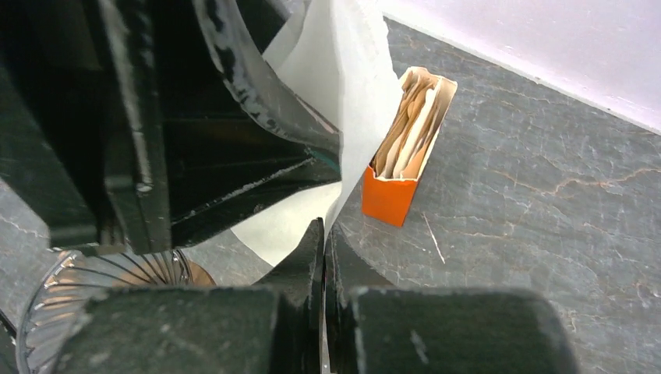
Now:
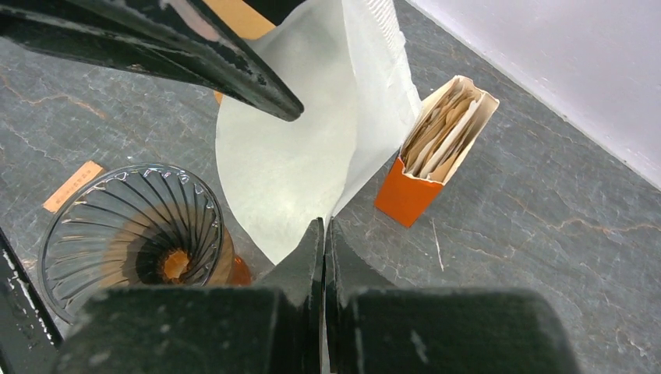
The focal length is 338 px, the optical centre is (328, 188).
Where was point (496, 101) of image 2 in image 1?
[454, 83]
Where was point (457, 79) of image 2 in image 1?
[410, 71]
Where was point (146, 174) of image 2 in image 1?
hidden
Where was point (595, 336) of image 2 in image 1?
[615, 296]
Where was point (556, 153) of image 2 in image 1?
[536, 117]
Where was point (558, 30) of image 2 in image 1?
out of view
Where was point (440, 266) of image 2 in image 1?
[440, 259]
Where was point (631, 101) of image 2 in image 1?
[598, 49]
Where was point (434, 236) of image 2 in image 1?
[428, 229]
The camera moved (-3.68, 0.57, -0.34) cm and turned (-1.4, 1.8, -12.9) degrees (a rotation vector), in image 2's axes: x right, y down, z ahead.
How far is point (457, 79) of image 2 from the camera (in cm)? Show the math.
In image 1: (410, 71)
Lens distortion: small
Corrected for the turn = (410, 71) rotated by (1.4, -1.8, 12.9) degrees = (424, 83)
Disparity in x = 424 - 457 = -33 px
Pixels from centre = 424 - 328 = 96 px
Depth = (focal length × move right - pixels from centre × move ahead) / disparity = (338 × (-3.68) - 96 × (-0.34)) / (-33) = (-1243.84 - (-32.64)) / (-33) = -1211.2 / (-33) = 36.7 cm
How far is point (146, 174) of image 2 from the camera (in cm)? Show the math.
In image 1: hidden, so can't triangulate
Estimated depth ≈ 23.2 cm
